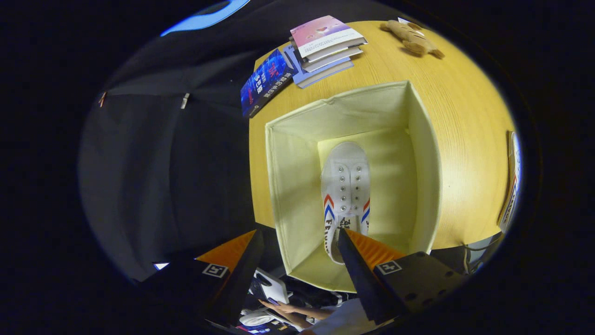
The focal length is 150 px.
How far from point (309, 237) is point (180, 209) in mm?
790

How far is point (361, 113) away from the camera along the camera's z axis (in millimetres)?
191

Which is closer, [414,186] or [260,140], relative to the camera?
[414,186]

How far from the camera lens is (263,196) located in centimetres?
51.5

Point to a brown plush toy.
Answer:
(411, 37)

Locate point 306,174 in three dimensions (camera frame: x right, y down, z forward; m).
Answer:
(0.009, 0.001, 0.295)

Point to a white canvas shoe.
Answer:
(344, 181)

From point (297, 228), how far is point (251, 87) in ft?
1.873

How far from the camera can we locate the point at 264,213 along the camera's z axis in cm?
51.9

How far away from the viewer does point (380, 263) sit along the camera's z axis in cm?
7.4

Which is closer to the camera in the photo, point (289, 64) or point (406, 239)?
point (406, 239)

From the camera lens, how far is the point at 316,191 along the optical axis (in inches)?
12.56

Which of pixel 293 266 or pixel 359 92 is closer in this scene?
pixel 359 92

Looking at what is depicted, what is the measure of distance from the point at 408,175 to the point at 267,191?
0.417 meters

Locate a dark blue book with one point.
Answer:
(265,83)

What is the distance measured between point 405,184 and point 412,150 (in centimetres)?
7.5

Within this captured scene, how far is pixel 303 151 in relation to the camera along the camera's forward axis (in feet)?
0.969

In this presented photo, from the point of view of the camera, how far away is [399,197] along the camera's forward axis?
246mm

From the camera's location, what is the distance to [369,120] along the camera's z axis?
0.705 feet

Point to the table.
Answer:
(465,139)

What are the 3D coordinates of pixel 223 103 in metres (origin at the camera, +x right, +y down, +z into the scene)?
(-0.522, -0.539, 0.826)
